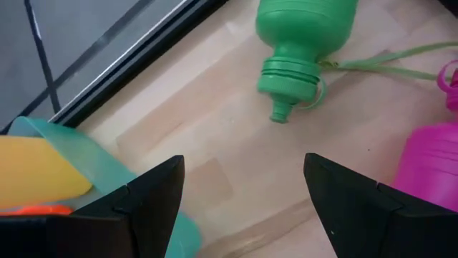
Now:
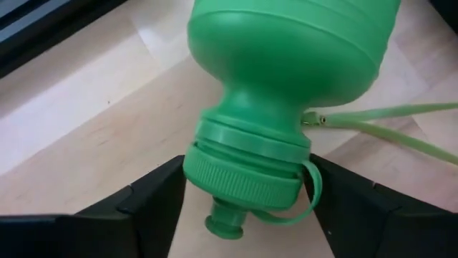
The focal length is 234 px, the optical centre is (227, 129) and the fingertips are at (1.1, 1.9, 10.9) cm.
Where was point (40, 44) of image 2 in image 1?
[171, 42]
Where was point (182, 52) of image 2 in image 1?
[250, 31]
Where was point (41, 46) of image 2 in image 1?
[172, 43]
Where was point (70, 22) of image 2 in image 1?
[188, 27]
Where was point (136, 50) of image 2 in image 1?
[224, 34]
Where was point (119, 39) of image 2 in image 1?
[215, 29]
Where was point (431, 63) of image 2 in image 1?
[410, 18]
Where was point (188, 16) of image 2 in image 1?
[255, 15]
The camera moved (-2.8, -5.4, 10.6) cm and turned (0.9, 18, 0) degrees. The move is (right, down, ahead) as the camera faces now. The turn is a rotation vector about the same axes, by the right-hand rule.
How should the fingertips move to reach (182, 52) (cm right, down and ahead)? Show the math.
Same point in image 1: (250, 31)
Lens distortion: small
Without the rotation = (250, 31) rotated by (-0.9, -18, 0) degrees = (176, 34)
Disparity in y = 34 - 52 = -18 px
Pixels from centre = 34 - 129 = -95 px
Depth = (focal length * move down - pixels from centre * move ahead) / disparity = (234 * (-5.4) - (-95) * 10.6) / (-18) = (-1263.6 - (-1007)) / (-18) = -256.6 / (-18) = 14.3 cm
Right of the camera = (x - centre x) * depth / focal length = (182 - 227) * 14.3 / 234 = -2.8 cm
Down from the camera = (y - centre y) * depth / focal length = (52 - 129) * 14.3 / 234 = -4.7 cm
From the fingertips = (right, down, depth) - fingertips = (-2.8, -4.7, 14.3) - (1.1, 1.9, 10.9) = (-3.9, -6.6, 3.4) cm
If I closed now, would that point be between the fingertips? no
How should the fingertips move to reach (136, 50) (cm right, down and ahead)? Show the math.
Same point in image 1: (224, 34)
Lens distortion: small
Without the rotation = (224, 34) rotated by (-0.9, -18, 0) degrees = (148, 33)
Disparity in y = 33 - 50 = -17 px
Pixels from centre = 33 - 129 = -96 px
Depth = (focal length * move down - pixels from centre * move ahead) / disparity = (234 * (-5.4) - (-96) * 10.6) / (-17) = (-1263.6 - (-1017.6)) / (-17) = -246 / (-17) = 14.5 cm
Right of the camera = (x - centre x) * depth / focal length = (136 - 227) * 14.5 / 234 = -5.6 cm
Down from the camera = (y - centre y) * depth / focal length = (50 - 129) * 14.5 / 234 = -4.9 cm
From the fingertips = (right, down, depth) - fingertips = (-5.6, -4.9, 14.5) - (1.1, 1.9, 10.9) = (-6.7, -6.8, 3.6) cm
If I closed now, would that point be between the fingertips? no
